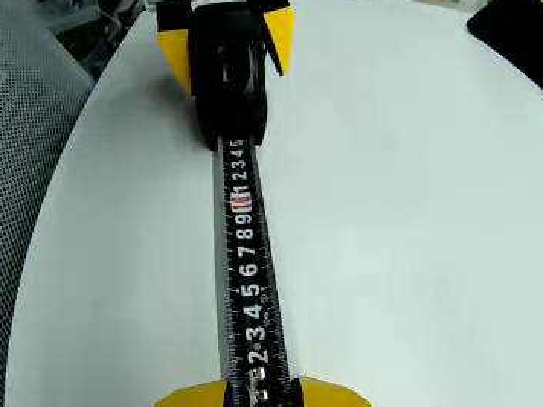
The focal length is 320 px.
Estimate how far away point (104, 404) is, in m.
0.12
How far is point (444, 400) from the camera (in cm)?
11.1
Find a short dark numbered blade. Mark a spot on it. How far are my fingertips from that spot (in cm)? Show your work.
Where the fingertips would meet: pixel (274, 368), depth ≈ 12.5 cm
Short dark numbered blade: pixel (253, 328), depth ≈ 13.1 cm
Ahead = object depth - fingertip depth = 13.1 - 12.5 = 0.6 cm
Right of the fingertips ≈ -0.9 cm
Down from the fingertips ≈ -1.6 cm
Straight-line distance = √(ahead² + right² + down²) = √(0.6² + (-0.9)² + (-1.6)²) = 1.9 cm
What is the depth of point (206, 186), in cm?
18.2
